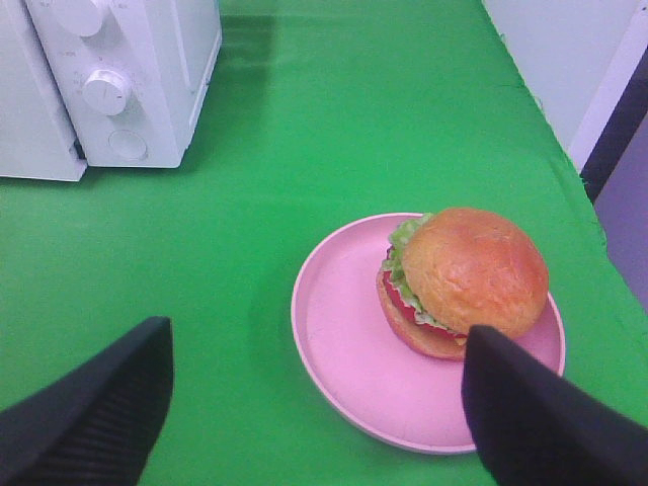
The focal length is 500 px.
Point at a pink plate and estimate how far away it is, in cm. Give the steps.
Position in the image: (344, 349)
Edges: (342, 227), (406, 448)
Size in the image = sqrt((406 - 342)**2 + (448 - 227)**2) = 230 px
Actual size ~ 18.3 cm
Depth = focal length * actual size / size in the image = 500 * 18.3 / 230 = 39.8 cm
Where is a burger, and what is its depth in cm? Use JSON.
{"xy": [466, 280], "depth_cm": 32.8}
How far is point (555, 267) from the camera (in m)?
0.452
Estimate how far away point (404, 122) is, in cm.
60.6
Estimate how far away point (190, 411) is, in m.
0.357
